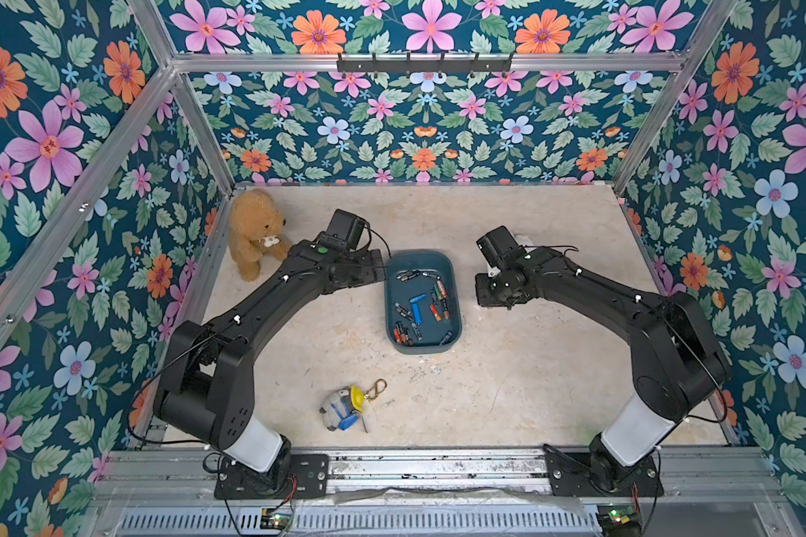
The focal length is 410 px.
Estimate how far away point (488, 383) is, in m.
0.867
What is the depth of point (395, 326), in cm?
93.5
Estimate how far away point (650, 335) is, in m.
0.466
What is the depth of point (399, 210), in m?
1.168
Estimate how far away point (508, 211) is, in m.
1.179
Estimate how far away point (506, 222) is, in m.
1.144
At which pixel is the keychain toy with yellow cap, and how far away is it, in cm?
(342, 410), 78.7 cm
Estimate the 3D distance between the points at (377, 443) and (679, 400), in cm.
54.3
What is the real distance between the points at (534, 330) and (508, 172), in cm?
50.0
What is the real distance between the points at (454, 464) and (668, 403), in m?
0.440
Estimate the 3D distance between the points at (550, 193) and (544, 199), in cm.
4.0
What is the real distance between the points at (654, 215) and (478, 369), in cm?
65.9
